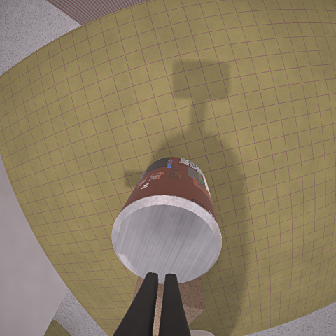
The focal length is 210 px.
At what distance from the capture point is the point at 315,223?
0.234m

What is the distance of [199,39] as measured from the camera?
0.618ft

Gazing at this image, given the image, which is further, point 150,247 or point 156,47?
point 156,47

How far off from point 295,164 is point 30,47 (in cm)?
159.6

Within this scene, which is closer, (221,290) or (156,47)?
(156,47)

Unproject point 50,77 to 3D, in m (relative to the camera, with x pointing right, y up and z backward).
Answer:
(-0.141, 0.106, -0.210)

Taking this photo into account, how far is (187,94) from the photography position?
0.206 meters

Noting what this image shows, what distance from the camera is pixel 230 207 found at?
9.27 inches

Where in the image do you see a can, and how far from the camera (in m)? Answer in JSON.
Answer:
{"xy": [168, 223], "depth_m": 0.123}

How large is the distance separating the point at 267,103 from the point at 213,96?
2.37 inches

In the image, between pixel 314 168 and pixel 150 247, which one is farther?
pixel 314 168

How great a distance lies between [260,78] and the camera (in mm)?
194

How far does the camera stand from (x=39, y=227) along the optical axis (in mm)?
269

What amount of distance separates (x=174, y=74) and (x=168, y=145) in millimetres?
74

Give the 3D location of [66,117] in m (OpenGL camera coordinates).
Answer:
(-0.119, 0.057, -0.222)

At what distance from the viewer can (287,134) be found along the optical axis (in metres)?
0.207

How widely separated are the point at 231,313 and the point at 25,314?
538mm

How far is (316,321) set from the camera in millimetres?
1590
